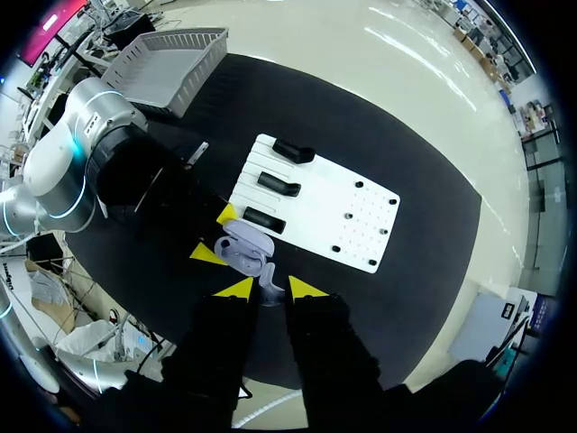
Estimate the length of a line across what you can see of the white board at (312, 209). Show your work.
Real size ≈ 15.8 cm
Endpoints: (298, 247), (332, 162)
Size in the image = √((332 − 298)² + (247 − 162)²) = 92 px
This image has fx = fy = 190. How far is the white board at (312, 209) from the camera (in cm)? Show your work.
Depth = focal length × real size ÷ size in the image = 190 × 15.8 ÷ 92 = 32.6 cm
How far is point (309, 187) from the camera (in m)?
0.316
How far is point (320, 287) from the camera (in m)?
0.313
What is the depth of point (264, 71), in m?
0.333
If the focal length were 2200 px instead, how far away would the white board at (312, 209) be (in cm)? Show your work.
Depth = focal length × real size ÷ size in the image = 2200 × 15.8 ÷ 92 = 377.8 cm
